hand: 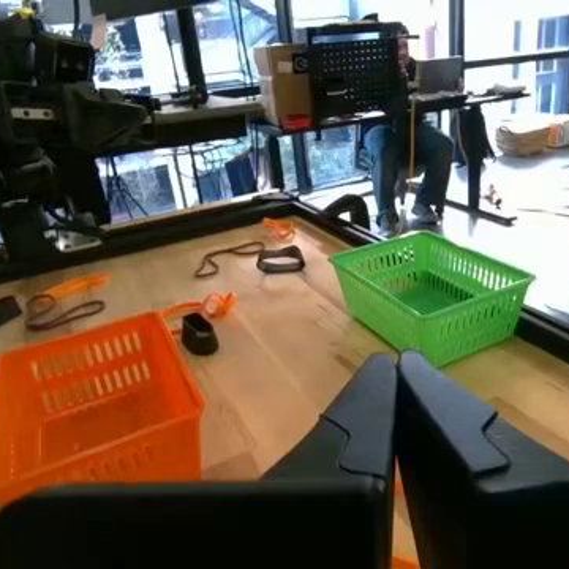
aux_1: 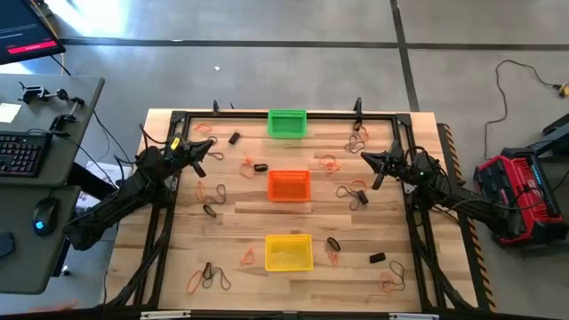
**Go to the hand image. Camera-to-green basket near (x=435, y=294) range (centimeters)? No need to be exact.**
~50 centimetres

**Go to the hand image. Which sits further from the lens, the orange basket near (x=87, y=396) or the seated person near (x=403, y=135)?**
the seated person

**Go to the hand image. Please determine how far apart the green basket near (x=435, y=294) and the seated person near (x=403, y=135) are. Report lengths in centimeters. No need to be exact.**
~260 centimetres

